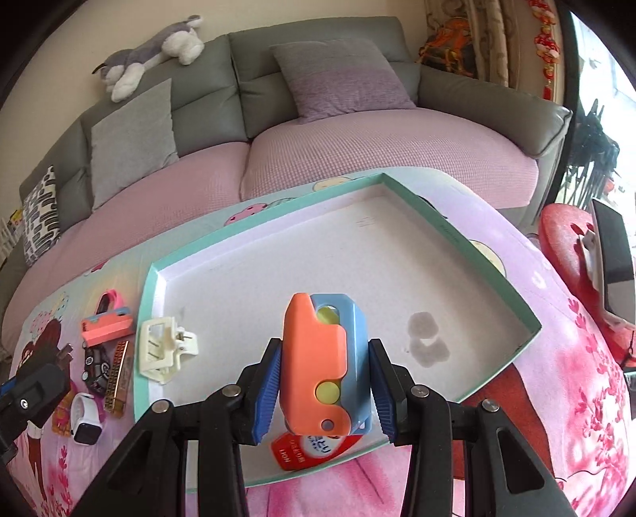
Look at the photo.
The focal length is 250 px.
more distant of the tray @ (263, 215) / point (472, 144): point (472, 144)
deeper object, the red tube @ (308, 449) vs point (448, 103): point (448, 103)
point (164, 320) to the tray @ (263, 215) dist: 145 millimetres
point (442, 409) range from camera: 65 millimetres
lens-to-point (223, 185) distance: 454 millimetres
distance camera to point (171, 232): 327 millimetres
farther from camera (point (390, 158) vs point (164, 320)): point (390, 158)
